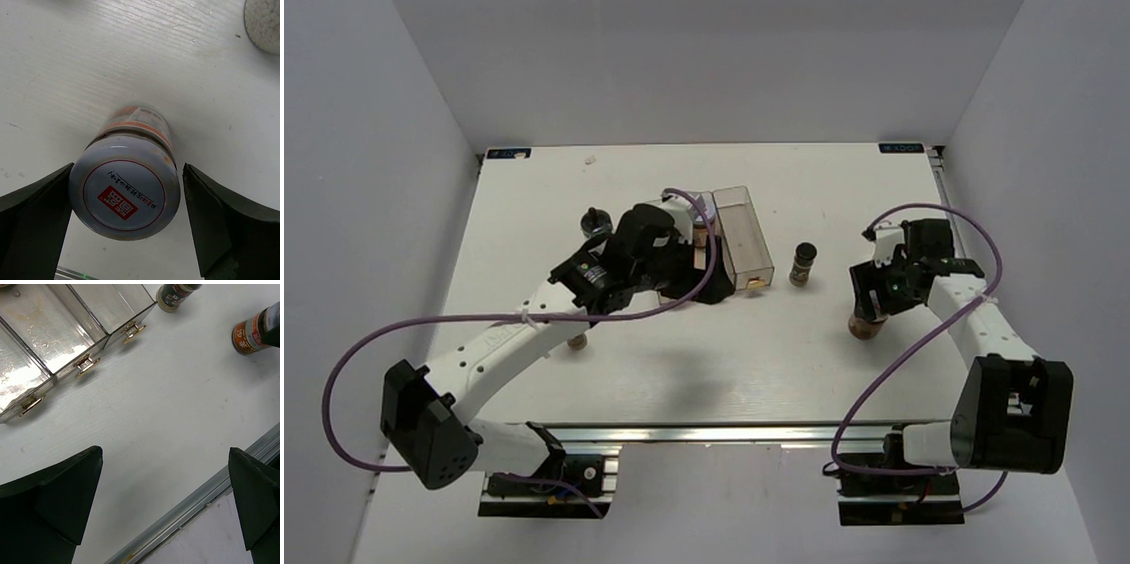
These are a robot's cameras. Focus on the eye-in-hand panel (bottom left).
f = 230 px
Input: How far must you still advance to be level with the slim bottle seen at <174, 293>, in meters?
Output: 0.269 m
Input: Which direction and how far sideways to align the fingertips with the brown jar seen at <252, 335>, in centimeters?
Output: 13.7 cm to the right
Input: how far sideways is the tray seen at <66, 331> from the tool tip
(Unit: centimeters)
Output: 14.0 cm to the left
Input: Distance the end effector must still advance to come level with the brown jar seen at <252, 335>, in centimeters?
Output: 27.5 cm
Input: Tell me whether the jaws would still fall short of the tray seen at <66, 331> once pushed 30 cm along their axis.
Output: no
